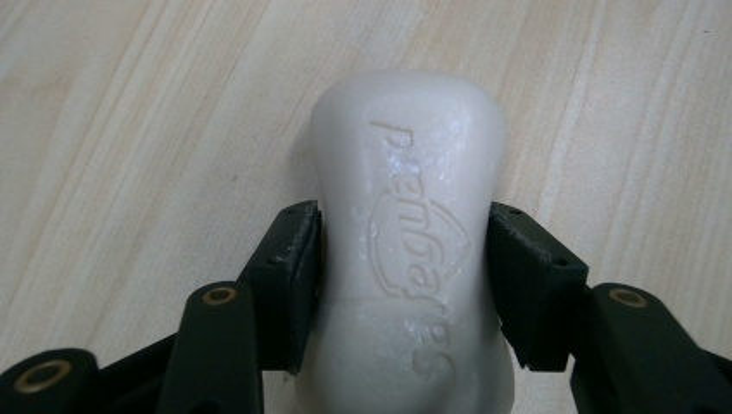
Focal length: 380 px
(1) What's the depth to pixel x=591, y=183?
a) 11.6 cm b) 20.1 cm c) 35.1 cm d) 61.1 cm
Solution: a)
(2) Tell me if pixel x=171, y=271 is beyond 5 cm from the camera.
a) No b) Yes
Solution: b)
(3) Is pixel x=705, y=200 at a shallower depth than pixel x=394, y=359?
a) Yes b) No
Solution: b)
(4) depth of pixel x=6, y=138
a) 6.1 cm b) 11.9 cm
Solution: b)
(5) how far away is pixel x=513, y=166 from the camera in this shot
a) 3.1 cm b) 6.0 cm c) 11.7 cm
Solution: c)
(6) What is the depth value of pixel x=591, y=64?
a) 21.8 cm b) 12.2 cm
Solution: b)
